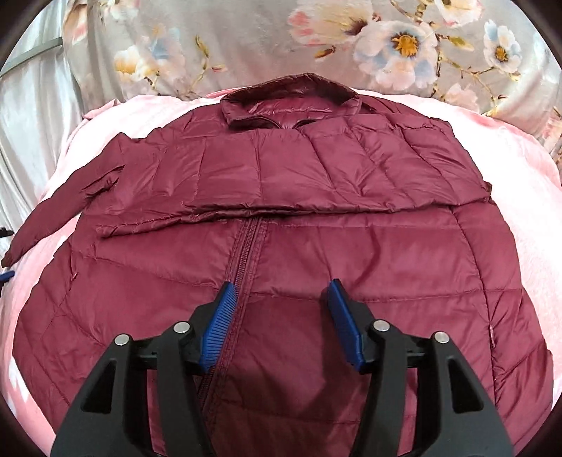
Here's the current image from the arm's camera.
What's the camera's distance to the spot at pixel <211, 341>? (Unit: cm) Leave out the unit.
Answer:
7.6
